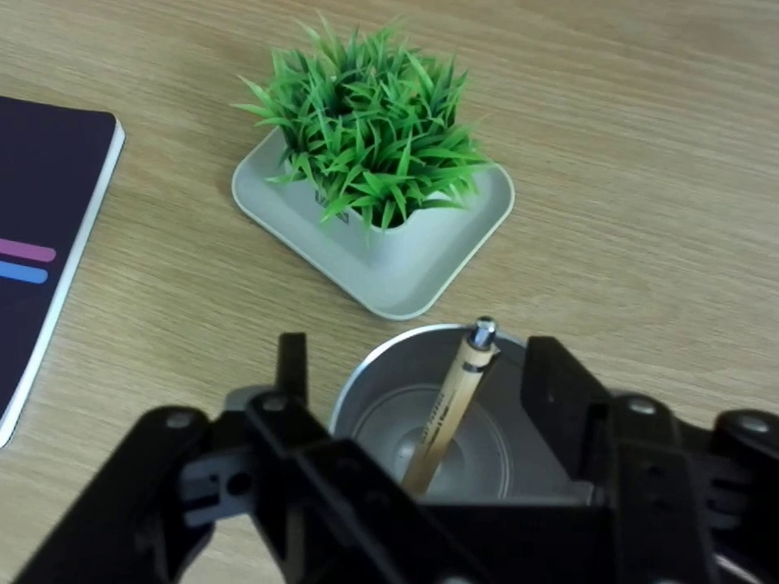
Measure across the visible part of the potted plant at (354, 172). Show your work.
Actual size ≈ 12.2 cm
Endpoints: (295, 249), (442, 60)
Apparent size = √((442 - 295)² + (249 - 60)²) = 239 px
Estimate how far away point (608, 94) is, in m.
0.352
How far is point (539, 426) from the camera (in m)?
0.158
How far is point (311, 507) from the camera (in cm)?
9.6
